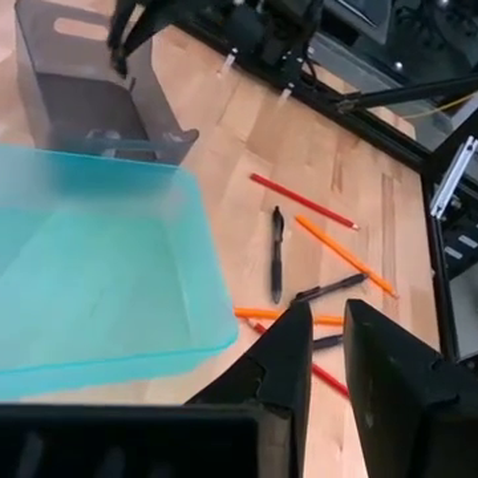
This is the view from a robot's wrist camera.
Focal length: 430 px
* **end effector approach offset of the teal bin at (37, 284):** 22.1 centimeters
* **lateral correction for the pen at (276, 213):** left
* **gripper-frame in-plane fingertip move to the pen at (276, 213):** 1.4 centimeters to the left; 9.3 centimeters down
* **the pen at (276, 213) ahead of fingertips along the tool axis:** 42.4 centimeters
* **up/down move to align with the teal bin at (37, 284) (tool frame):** 9.6 centimeters down
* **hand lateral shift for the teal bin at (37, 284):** 20.9 centimeters to the left
